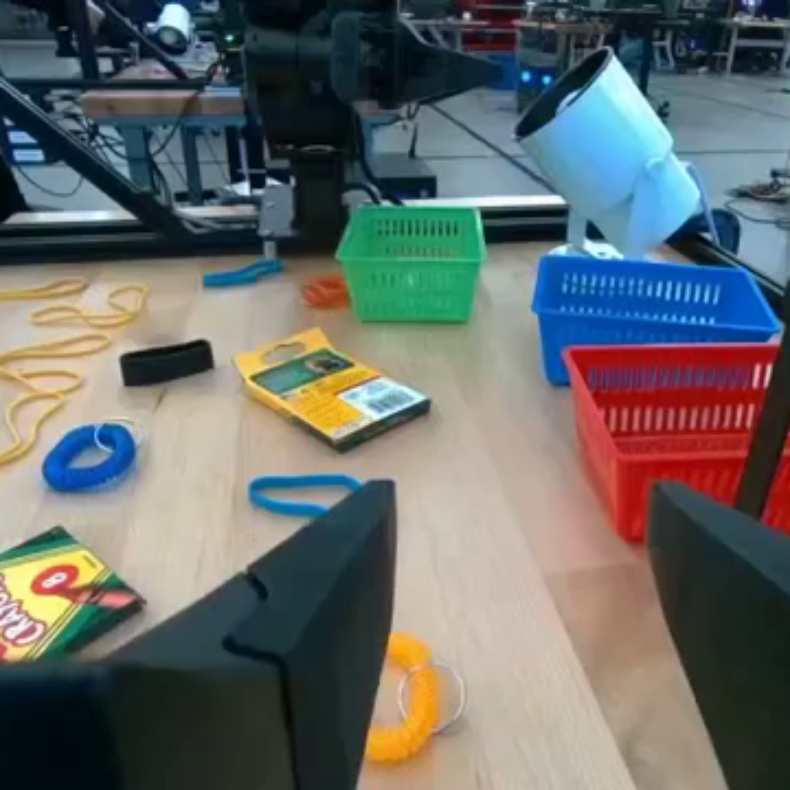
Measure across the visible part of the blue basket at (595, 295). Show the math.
Actual size ≈ 15.9 cm
Edges: (538, 324), (751, 277)
Size in pixels = √((751 − 538)² + (324 − 277)²) = 218 px
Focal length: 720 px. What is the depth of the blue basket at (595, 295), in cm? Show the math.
Distance = focal length × actual size ÷ size in pixels = 720 × 15.9 ÷ 218 = 52.5 cm
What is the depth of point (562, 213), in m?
0.799
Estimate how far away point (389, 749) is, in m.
0.244
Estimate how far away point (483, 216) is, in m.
0.785
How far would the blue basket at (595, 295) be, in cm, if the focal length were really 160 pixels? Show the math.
Distance = focal length × actual size ÷ size in pixels = 160 × 15.9 ÷ 218 = 11.7 cm
